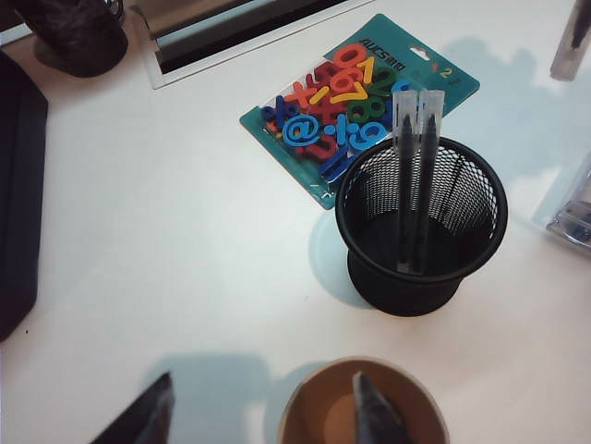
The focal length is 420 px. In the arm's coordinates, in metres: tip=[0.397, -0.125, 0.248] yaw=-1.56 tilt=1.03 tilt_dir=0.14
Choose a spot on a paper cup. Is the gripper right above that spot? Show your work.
Paper cup: pixel (318, 421)
Where the gripper would land: (350, 436)
Gap right in the image ≈ -0.016 m
Gap up in the image ≈ 0.006 m
Image right, in the arm's axes = (cos(yaw), sin(yaw)) = (cos(-1.56), sin(-1.56)) = (0.011, -1.000)
Image up, in the arm's axes = (-sin(yaw), cos(yaw)) = (1.000, 0.011)
Move = gap right * image right + gap up * image up = -0.016 * (0.011, -1.000) + 0.006 * (1.000, 0.011) = (0.006, 0.016) m
New position = tip + move = (0.397, -0.125) + (0.006, 0.016) = (0.403, -0.109) m
Length of the move = sqrt(0.006^2 + 0.016^2) = 0.017 m
Lined up (within 0.02 m)? 0.017 < 0.02, so yes
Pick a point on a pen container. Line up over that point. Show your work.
Pen container: pixel (404, 294)
Where the gripper would land: (350, 436)
Gap right in the image ≈ 0.042 m
Gap up in the image ≈ 0.080 m
Image right, in the arm's axes = (cos(yaw), sin(yaw)) = (cos(-1.56), sin(-1.56)) = (0.011, -1.000)
Image up, in the arm's axes = (-sin(yaw), cos(yaw)) = (1.000, 0.011)
Move = gap right * image right + gap up * image up = 0.042 * (0.011, -1.000) + 0.080 * (1.000, 0.011) = (0.080, -0.041) m
New position = tip + move = (0.397, -0.125) + (0.080, -0.041) = (0.477, -0.166) m
Length of the move = sqrt(0.080^2 + (-0.041)^2) = 0.090 m
Lined up already (within 0.02 m)? 0.090 >= 0.02, so no
